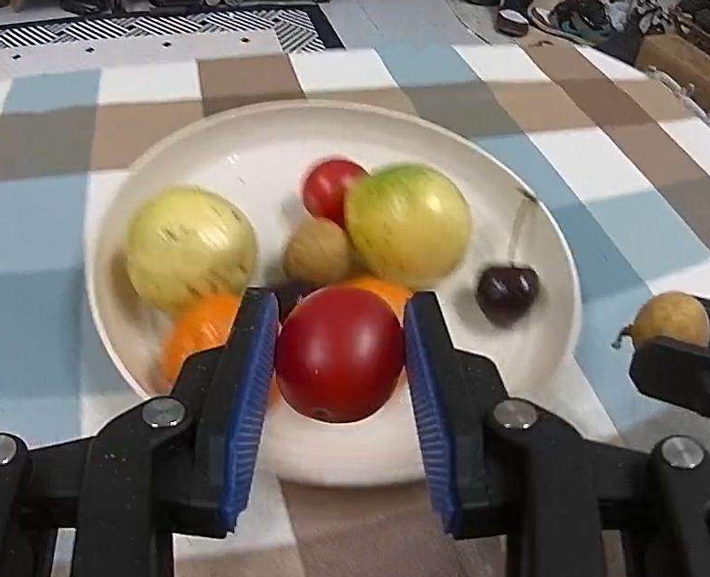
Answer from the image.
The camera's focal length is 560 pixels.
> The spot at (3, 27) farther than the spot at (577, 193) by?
1086 mm
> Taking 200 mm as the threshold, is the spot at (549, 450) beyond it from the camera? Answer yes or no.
no
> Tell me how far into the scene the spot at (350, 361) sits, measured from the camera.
133 mm
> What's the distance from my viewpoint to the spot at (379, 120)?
338 mm
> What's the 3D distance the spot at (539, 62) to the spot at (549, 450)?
501 mm
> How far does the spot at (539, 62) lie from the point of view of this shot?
488 mm
